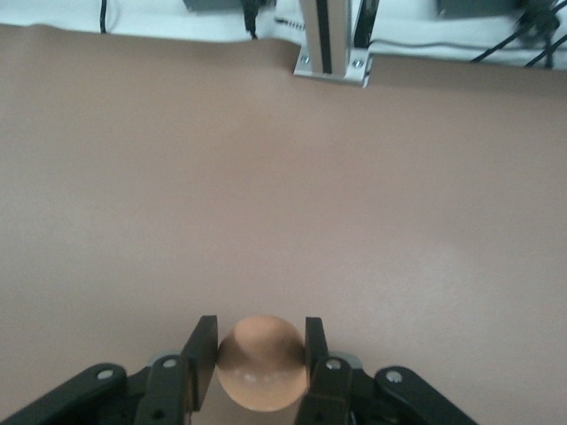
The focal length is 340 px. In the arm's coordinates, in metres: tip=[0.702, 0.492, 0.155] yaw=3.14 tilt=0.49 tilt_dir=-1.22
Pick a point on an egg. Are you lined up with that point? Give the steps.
Egg: pixel (260, 360)
Where the gripper would land: (263, 338)
Error right in the image: about 0.002 m
Error up in the image: about -0.009 m
Image right, in the arm's axes = (cos(yaw), sin(yaw)) = (cos(3.14), sin(3.14)) = (-1.000, 0.002)
Image up, in the arm's axes = (-sin(yaw), cos(yaw)) = (-0.002, -1.000)
Move = error right * image right + error up * image up = 0.002 * (-1.000, 0.002) + (-0.009) * (-0.002, -1.000) = (-0.002, 0.009) m
Goal = tip + move = (0.702, 0.492) + (-0.002, 0.009) = (0.700, 0.501) m
Length of the move = sqrt((-0.002)^2 + 0.009^2) = 0.009 m
Lined up (within 0.02 m)? 0.009 < 0.02, so yes
